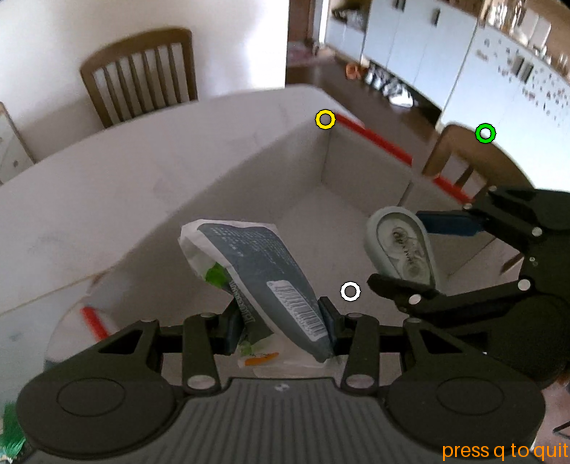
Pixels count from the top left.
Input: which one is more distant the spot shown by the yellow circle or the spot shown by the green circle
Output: the spot shown by the green circle
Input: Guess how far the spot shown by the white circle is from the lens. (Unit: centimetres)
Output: 26.0 cm
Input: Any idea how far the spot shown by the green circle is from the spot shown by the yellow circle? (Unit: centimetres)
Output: 180.2 cm
